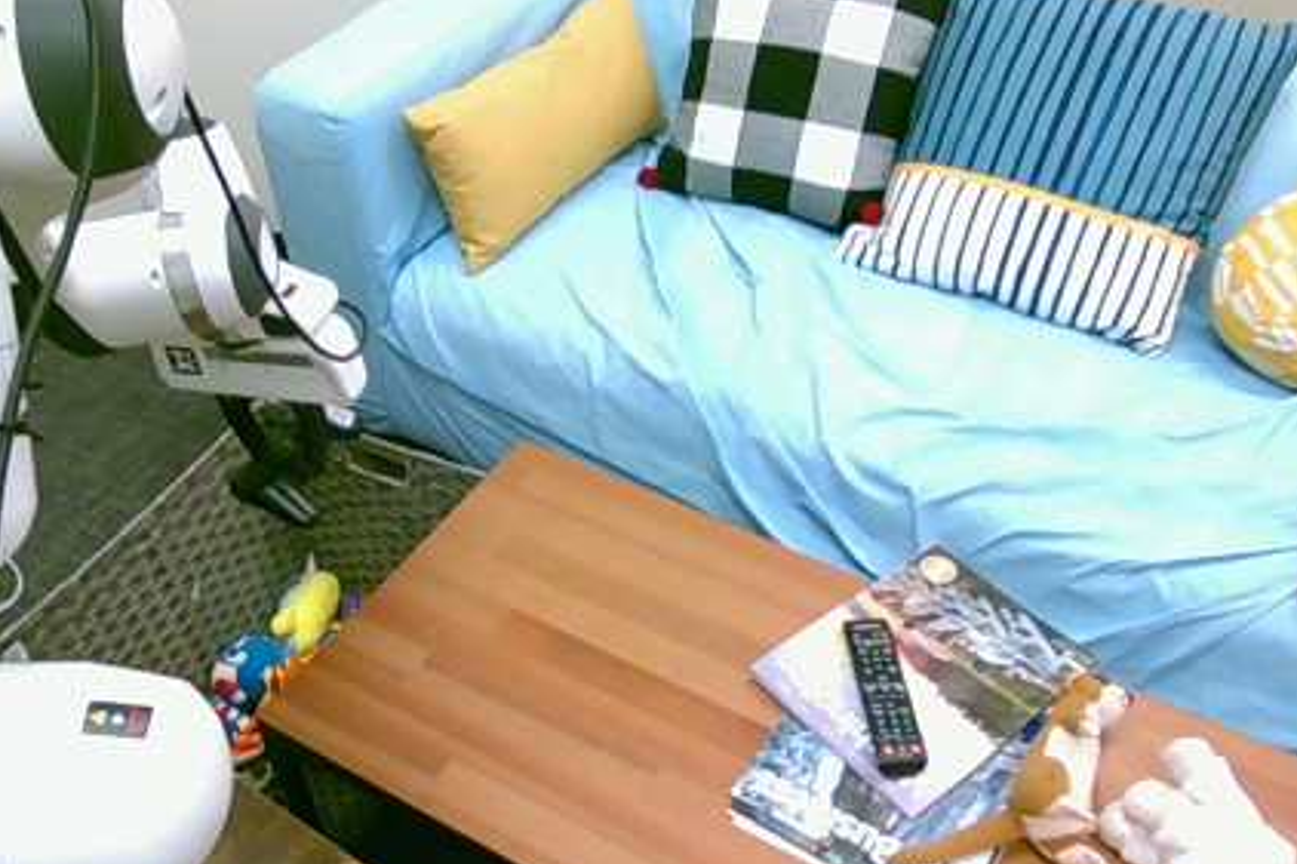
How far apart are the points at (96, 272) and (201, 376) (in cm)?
24.3
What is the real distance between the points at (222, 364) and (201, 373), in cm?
3.0
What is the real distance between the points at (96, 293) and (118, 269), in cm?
2.6
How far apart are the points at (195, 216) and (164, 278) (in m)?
0.053
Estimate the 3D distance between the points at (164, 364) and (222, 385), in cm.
5.8
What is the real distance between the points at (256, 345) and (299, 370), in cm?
4.3
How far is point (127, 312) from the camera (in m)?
0.942
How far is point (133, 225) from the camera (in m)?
0.945
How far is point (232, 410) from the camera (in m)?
1.192
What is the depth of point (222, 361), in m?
1.139
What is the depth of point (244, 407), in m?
1.193
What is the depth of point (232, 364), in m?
1.138
